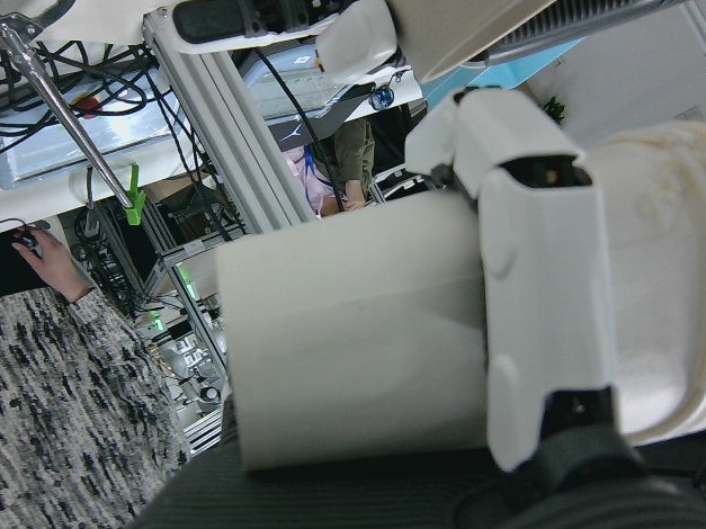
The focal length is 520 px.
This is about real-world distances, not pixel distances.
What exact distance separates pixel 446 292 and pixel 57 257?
117.9 cm

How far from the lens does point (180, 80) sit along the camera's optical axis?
0.508 metres

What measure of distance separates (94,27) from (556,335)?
1.770 feet

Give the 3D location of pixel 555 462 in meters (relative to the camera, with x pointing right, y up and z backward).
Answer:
(0.031, -0.030, -0.079)

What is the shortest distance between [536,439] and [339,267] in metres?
0.050

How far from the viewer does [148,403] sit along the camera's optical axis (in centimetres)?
117.4

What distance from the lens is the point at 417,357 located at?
10.5 cm

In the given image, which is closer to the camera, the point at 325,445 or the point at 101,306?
the point at 325,445

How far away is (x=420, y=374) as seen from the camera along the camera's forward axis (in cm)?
10.5

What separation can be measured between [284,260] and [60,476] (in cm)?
116.4

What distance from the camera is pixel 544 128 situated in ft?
0.315

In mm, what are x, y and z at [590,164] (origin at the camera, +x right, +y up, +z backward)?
(51, 21, -111)

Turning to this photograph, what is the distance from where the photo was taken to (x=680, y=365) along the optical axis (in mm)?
111

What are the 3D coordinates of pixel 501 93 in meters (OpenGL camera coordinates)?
(0.032, 0.036, -0.111)

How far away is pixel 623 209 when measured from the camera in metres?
0.106

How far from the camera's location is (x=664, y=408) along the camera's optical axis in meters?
0.115

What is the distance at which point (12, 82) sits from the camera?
0.543m

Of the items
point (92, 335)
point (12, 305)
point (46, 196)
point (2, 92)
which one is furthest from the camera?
point (92, 335)

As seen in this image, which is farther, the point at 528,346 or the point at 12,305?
the point at 12,305

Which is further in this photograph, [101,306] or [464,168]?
[101,306]

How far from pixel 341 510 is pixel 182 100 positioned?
1.636 ft

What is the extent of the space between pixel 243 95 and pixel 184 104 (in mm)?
59

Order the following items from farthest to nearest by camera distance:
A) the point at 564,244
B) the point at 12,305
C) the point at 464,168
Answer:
the point at 12,305
the point at 464,168
the point at 564,244
